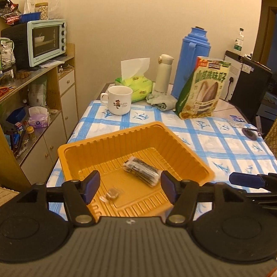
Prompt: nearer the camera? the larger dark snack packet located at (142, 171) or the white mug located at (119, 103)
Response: the larger dark snack packet

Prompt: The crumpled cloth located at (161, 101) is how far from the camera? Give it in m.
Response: 0.60 metres

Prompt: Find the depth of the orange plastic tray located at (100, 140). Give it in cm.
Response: 35 centimetres

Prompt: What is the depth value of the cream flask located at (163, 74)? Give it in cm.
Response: 71 centimetres

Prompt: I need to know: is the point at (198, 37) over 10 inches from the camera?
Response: yep

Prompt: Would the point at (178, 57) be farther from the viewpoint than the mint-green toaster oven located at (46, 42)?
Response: yep

